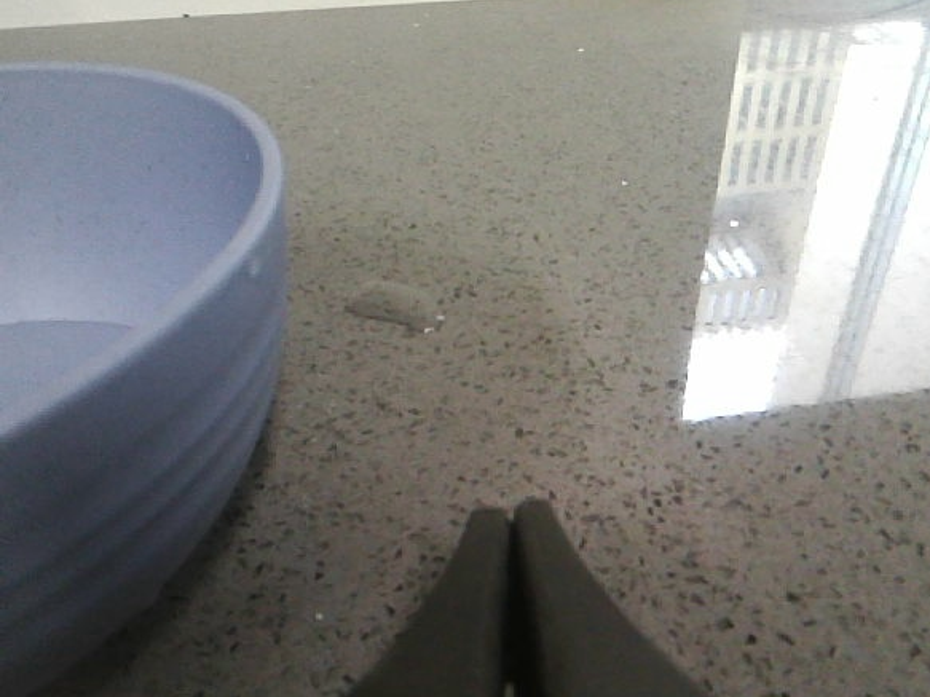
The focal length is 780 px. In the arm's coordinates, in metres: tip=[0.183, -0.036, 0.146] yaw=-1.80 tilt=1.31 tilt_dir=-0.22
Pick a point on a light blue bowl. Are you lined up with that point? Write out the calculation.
Light blue bowl: pixel (112, 351)
Spot straight below the gripper: (529, 678)
Gap right in the picture ~ -0.052 m
Gap up in the picture ~ 0.007 m
Picture right, in the arm's axes = (cos(yaw), sin(yaw)) = (cos(-1.80), sin(-1.80)) = (-0.227, -0.974)
Picture up, in the arm's axes = (-sin(yaw), cos(yaw)) = (0.974, -0.227)
Move = gap right * picture right + gap up * picture up = -0.052 * (-0.227, -0.974) + 0.007 * (0.974, -0.227) = (0.019, 0.049) m
Target = tip + move = (0.183, -0.036) + (0.019, 0.049) = (0.202, 0.013) m
Length of the move = sqrt(0.019**2 + 0.049**2) = 0.053 m
Lined up (within 0.02 m)? 0.053 >= 0.02, so no
